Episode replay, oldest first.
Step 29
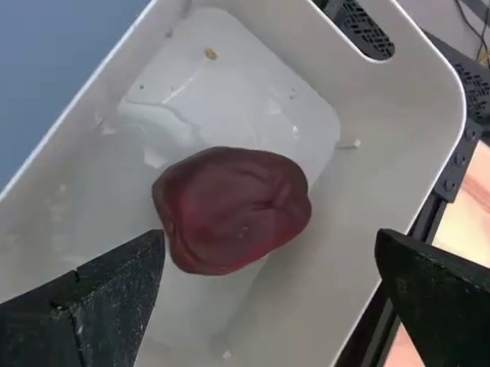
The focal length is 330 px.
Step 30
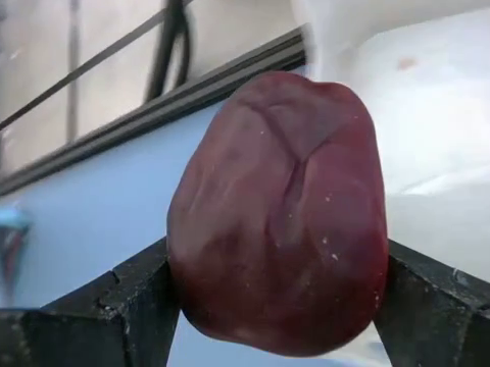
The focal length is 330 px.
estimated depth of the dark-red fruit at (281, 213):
73 mm.
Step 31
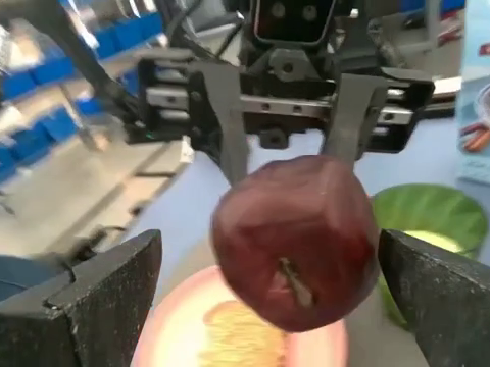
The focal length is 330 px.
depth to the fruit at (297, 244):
102 mm.
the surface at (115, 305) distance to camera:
74 mm.
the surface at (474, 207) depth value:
257 mm.
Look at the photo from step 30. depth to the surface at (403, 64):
205 mm.
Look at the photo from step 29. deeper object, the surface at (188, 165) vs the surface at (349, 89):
The surface at (349, 89).
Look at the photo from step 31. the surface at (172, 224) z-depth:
544 mm.
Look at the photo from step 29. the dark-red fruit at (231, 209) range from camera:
136 mm.
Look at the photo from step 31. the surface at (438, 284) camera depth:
80 mm.
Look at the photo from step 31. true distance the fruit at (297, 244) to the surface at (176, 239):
428 mm.
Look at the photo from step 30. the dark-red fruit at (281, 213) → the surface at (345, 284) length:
21 mm.
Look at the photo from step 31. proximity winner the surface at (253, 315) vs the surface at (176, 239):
The surface at (253, 315).
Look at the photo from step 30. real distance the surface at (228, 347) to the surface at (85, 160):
278 mm.
